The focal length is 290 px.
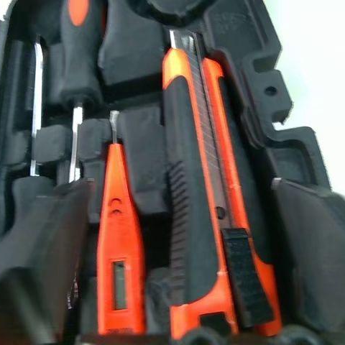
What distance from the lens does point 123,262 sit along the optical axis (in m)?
0.105

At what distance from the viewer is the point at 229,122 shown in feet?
0.393

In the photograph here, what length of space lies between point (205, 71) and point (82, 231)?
8.7 centimetres

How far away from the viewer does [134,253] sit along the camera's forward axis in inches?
4.20

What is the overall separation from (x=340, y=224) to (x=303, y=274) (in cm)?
2.2

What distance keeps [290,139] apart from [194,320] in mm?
72

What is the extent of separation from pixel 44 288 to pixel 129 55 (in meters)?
0.117

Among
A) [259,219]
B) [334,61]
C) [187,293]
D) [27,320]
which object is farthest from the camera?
[334,61]

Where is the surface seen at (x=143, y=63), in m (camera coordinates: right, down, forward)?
(-0.014, -0.055, 0.143)

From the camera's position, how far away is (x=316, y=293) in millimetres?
77

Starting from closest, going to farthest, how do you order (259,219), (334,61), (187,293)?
(187,293), (259,219), (334,61)

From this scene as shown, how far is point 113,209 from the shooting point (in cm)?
11.3

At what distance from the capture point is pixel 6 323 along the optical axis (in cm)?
5.6

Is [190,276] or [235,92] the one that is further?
[235,92]

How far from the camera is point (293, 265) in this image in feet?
0.299

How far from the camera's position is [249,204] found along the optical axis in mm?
108

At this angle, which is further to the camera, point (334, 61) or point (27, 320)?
point (334, 61)

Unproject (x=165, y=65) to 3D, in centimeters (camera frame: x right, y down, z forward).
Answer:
(-0.3, -5.1, 13.3)

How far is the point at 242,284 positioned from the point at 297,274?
0.056 feet

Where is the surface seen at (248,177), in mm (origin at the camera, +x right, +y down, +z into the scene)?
(30, 2, 113)

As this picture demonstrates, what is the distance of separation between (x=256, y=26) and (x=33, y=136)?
12.0cm

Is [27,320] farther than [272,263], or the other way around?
[272,263]

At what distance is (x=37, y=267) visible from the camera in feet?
0.193
